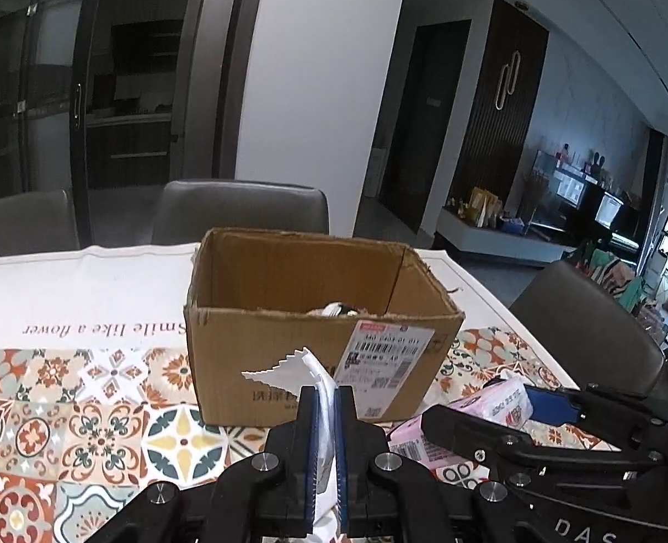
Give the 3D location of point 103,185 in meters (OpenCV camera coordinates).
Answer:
(-2.227, -0.911, 2.702)

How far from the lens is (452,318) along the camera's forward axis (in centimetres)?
27.3

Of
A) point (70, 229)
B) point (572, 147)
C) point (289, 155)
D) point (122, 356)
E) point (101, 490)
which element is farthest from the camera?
point (572, 147)

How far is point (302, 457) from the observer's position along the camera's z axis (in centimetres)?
8.0

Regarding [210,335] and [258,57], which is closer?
[210,335]

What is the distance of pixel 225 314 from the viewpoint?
22.9cm

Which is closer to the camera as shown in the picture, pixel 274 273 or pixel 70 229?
pixel 274 273

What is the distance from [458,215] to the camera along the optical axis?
96.00 inches

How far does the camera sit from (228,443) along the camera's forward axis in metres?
0.285

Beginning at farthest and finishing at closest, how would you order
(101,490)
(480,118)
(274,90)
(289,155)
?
(480,118)
(289,155)
(274,90)
(101,490)

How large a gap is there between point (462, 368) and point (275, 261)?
299 millimetres

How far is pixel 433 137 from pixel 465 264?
1.170 metres

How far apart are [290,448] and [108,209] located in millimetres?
3020

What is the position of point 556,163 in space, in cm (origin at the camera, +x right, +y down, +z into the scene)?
(206.0, -106.9, 255.5)

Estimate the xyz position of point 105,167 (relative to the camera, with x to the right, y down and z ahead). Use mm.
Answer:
(-2179, -1075, 2629)

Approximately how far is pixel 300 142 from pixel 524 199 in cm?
216.8

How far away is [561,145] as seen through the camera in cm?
259.4

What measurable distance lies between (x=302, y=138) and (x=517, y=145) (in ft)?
6.922

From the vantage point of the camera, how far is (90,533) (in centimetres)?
16.1

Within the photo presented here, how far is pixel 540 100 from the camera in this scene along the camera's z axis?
2.292 meters

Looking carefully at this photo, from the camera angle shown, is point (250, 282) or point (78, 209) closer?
point (250, 282)

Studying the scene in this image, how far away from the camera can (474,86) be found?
2183mm

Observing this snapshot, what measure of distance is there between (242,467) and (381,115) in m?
3.838
